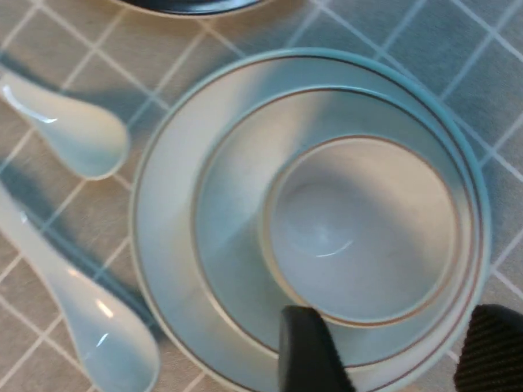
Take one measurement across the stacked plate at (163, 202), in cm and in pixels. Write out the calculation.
True size ≈ 18.1 cm
Edges: (131, 227), (491, 222)
Size in the image = sqrt((491 - 131)^2 + (227 - 222)^2) = 360 px
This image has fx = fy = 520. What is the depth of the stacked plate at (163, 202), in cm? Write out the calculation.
Distance from the camera = focal length * true size / size in the image = 520 * 18.1 / 360 = 26.1 cm
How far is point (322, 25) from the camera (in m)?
0.268
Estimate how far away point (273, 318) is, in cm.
26.9
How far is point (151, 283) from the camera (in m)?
0.261
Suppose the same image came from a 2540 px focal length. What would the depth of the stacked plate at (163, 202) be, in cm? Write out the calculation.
Distance from the camera = focal length * true size / size in the image = 2540 * 18.1 / 360 = 127.7 cm
